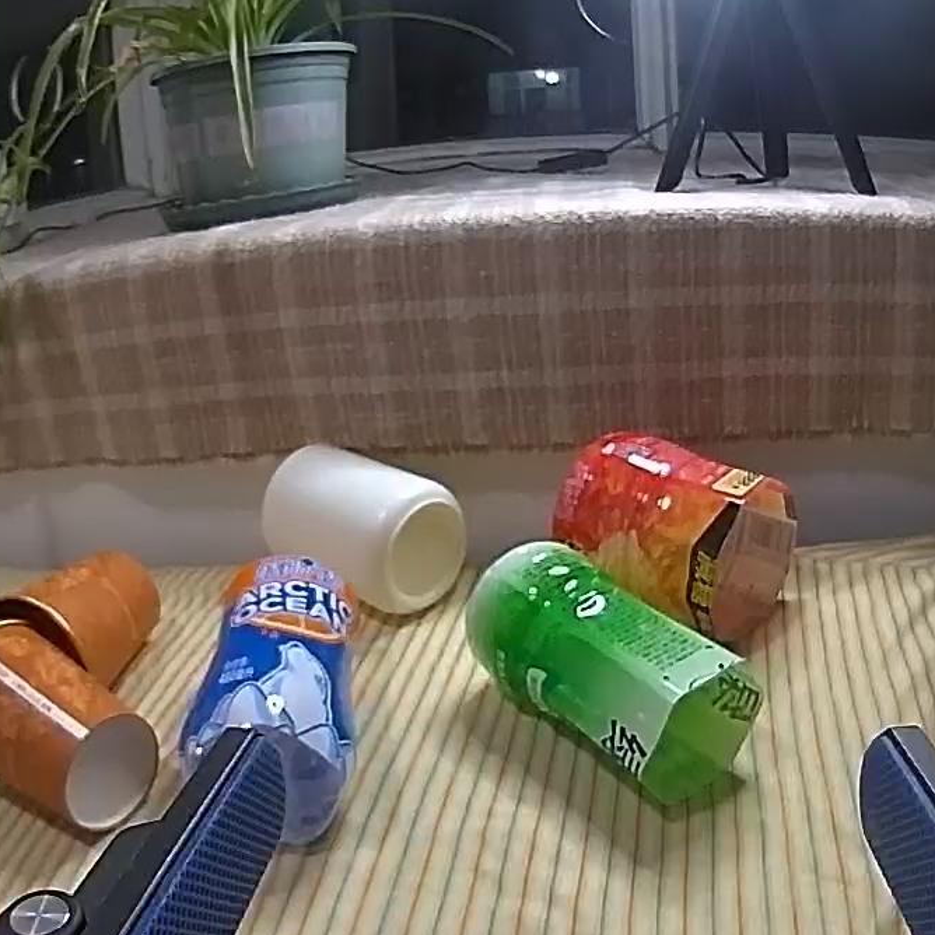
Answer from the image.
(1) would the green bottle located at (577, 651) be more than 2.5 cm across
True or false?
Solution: true
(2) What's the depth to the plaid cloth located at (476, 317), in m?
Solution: 0.452
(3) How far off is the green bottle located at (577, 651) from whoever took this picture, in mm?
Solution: 323
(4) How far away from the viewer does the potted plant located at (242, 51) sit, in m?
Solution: 0.456
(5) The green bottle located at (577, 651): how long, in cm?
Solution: 12.6
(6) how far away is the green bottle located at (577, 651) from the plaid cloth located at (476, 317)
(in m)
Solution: 0.209
